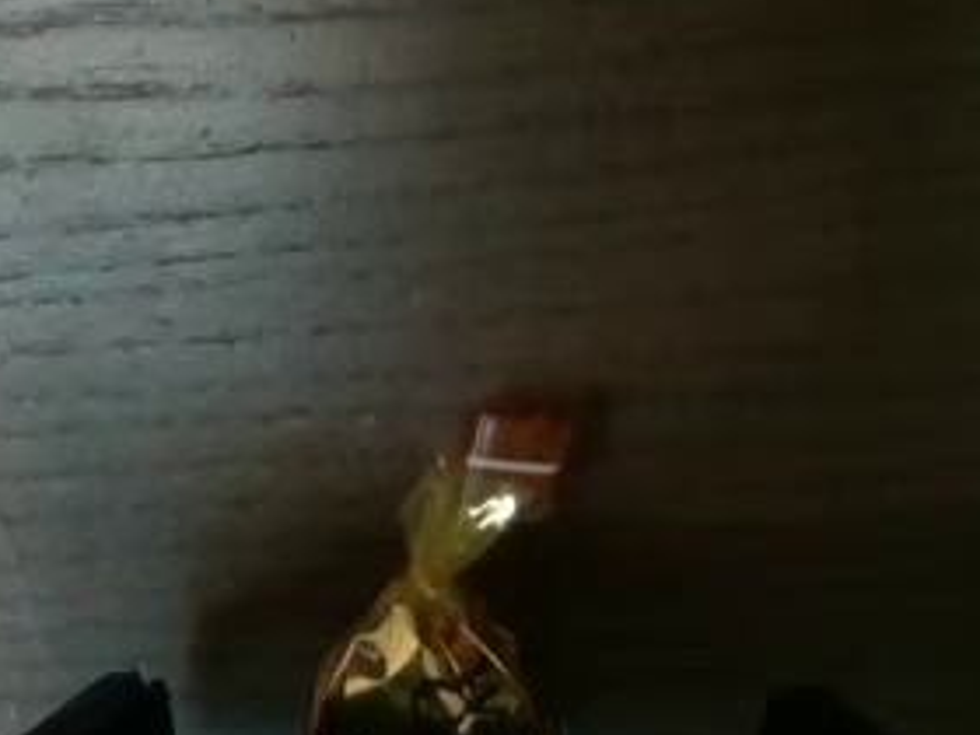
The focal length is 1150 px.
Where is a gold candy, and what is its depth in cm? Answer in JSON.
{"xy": [425, 722], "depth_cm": 8.5}
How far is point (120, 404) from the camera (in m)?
0.099
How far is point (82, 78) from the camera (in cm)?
9.4
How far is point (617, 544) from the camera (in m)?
0.102
